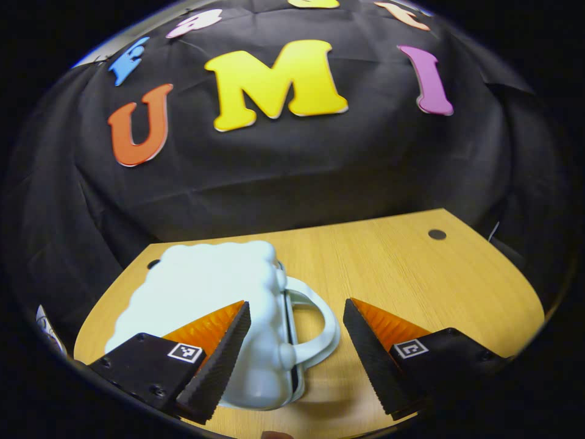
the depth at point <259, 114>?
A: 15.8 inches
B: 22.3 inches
A
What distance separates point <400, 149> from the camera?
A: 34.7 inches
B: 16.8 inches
B
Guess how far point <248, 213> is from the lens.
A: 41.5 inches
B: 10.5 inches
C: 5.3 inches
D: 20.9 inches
D
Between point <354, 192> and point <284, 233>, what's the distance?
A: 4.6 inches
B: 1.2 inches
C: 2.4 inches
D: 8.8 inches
D
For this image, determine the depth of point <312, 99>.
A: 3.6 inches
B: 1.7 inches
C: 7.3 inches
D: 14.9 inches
D
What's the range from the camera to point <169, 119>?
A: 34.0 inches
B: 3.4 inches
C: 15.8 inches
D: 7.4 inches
C
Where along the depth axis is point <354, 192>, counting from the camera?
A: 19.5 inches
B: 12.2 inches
A
